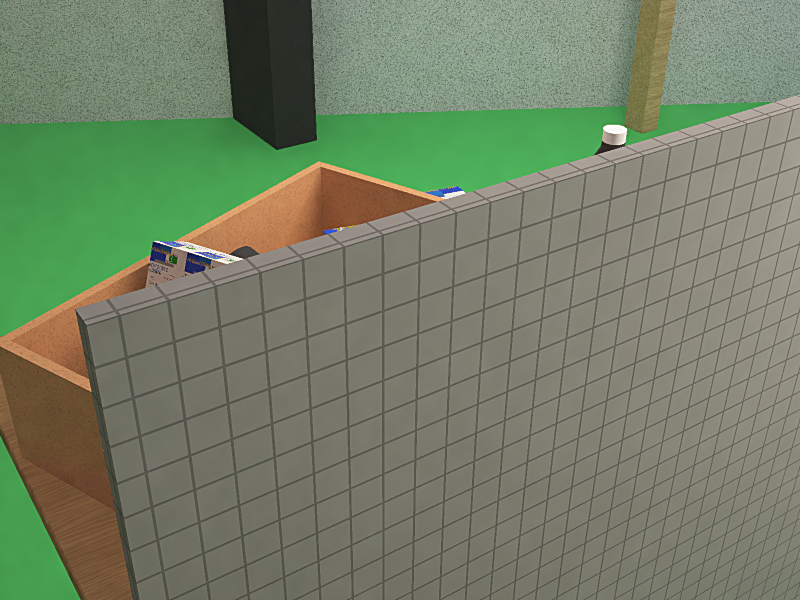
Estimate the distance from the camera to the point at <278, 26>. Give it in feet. 13.2 feet
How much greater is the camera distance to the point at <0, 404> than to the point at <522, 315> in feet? 1.7 feet
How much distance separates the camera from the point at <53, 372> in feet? 3.5 feet
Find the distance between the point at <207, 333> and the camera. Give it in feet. 2.0 feet
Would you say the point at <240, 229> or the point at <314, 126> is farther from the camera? The point at <314, 126>
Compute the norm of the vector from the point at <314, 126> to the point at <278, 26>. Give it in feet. 1.6 feet
